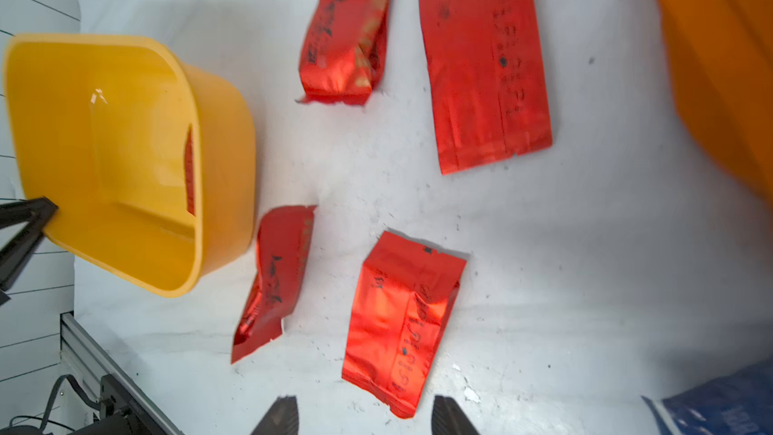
**Question:** Along the viewing direction, how far away is the red tea bag at (x=407, y=293), in cm? Roughly is fine.
**Answer:** 17 centimetres

**Question:** Q: distance between the shallow yellow plastic tub at (x=107, y=104) and the red tea bag at (x=407, y=293), in cm? Roughly is fine.
**Answer:** 35 centimetres

**Question:** length the red tea bag at (x=407, y=293) please
I need it in cm. Roughly is fine.
**Answer:** 10 centimetres

**Question:** Do you know how wide the red tea bag at (x=407, y=293) is, in cm? Roughly is fine.
**Answer:** 6 centimetres

